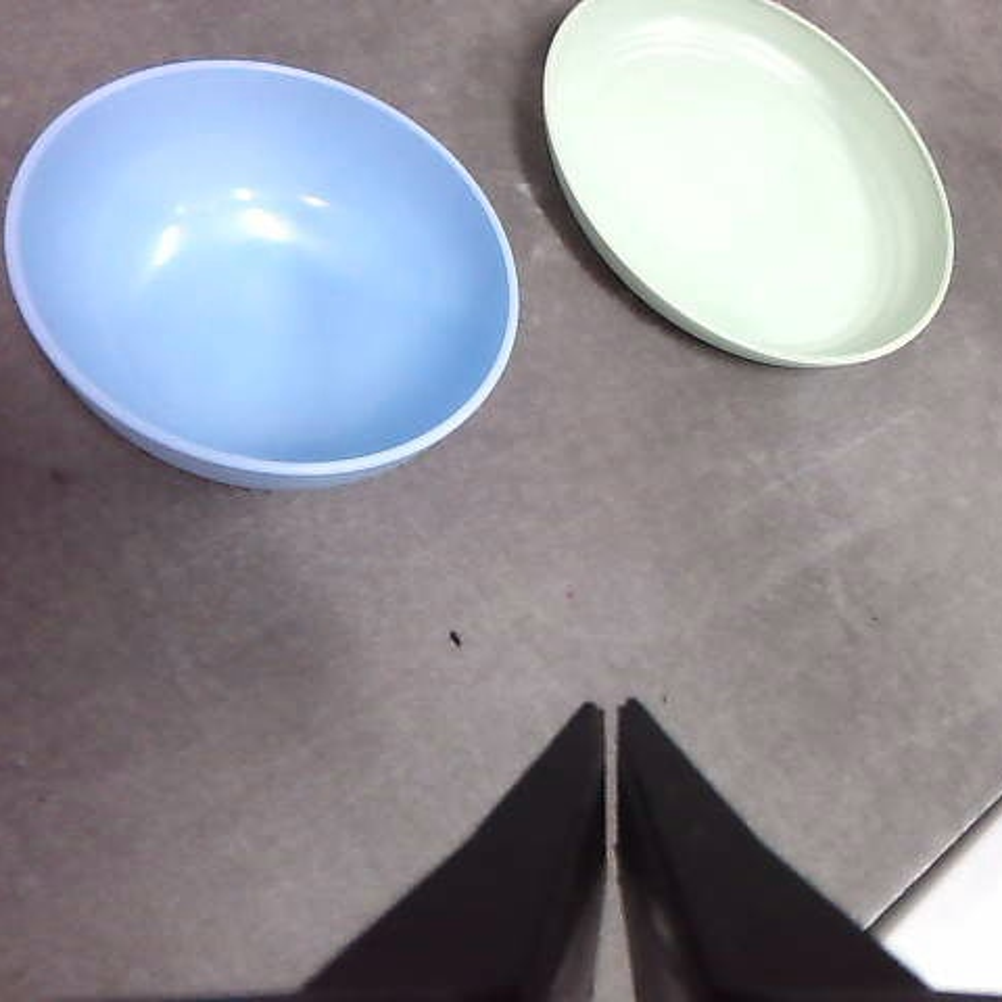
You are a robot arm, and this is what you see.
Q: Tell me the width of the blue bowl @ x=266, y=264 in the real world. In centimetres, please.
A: Approximately 13.3 cm
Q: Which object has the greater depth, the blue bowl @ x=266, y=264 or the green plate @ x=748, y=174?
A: The green plate
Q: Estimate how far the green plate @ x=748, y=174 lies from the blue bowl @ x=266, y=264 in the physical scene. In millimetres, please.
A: Approximately 226 mm
